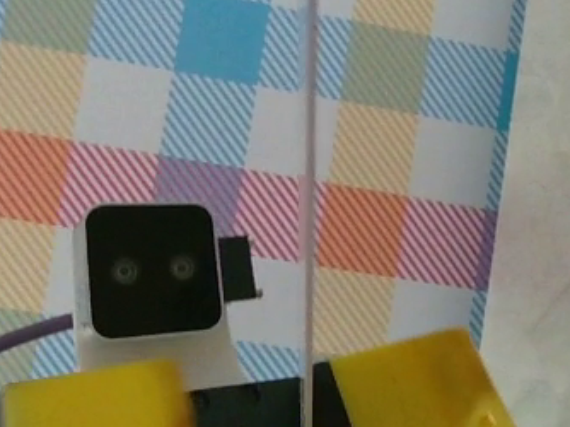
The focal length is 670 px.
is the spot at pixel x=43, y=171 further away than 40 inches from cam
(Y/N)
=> N
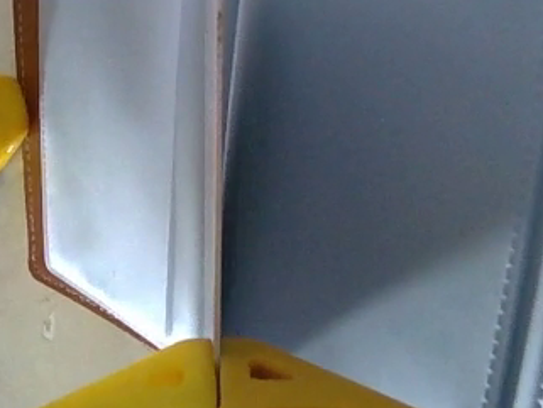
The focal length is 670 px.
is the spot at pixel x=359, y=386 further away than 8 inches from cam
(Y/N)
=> N
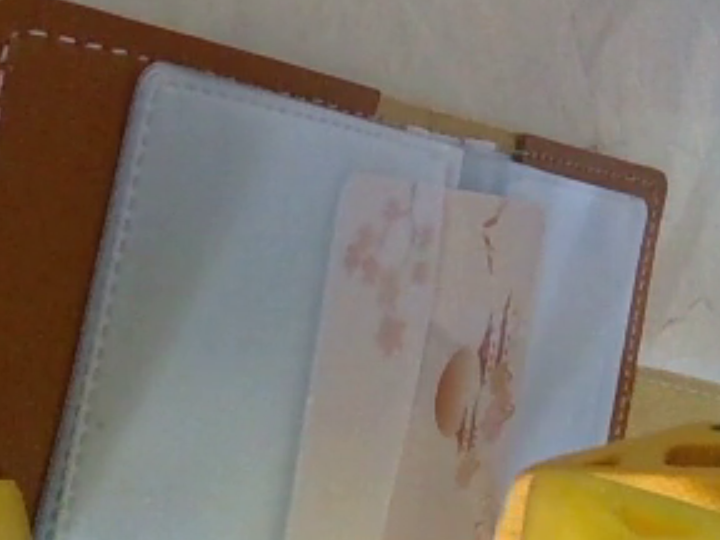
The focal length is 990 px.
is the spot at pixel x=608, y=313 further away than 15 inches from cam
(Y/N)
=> N
